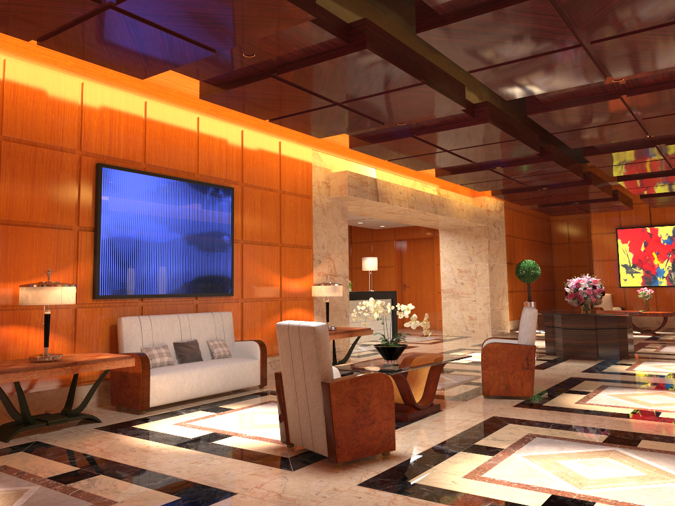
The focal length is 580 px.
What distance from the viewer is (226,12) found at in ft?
14.4

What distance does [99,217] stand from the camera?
621 centimetres

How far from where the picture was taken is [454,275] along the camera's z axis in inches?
591

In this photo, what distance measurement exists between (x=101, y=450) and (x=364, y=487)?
2171 mm

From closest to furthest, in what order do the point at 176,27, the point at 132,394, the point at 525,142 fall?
the point at 176,27 → the point at 132,394 → the point at 525,142

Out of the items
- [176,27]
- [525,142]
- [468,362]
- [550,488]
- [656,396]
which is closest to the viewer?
[550,488]

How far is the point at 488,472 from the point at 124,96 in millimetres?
5417

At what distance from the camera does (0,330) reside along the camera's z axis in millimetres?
5373

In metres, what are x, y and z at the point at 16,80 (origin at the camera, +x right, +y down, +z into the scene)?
(-3.11, -1.45, 5.66)

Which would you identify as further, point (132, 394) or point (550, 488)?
point (132, 394)

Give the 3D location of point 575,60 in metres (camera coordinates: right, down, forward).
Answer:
(2.22, -1.58, 5.46)

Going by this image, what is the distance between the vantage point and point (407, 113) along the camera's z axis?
23.0ft

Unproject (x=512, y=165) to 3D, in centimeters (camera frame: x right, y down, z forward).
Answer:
(305, -112, 1019)

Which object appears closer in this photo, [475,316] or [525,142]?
[525,142]

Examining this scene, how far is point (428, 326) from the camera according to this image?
5.45m

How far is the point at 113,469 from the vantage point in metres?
3.95

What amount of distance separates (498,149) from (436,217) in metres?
3.95

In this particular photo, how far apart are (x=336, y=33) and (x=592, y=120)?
4011 millimetres

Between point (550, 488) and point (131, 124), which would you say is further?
point (131, 124)

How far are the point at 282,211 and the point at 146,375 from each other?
3.61m

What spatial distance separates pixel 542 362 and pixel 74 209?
711cm

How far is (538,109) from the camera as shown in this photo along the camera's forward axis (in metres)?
7.10

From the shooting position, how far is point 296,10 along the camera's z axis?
14.4ft
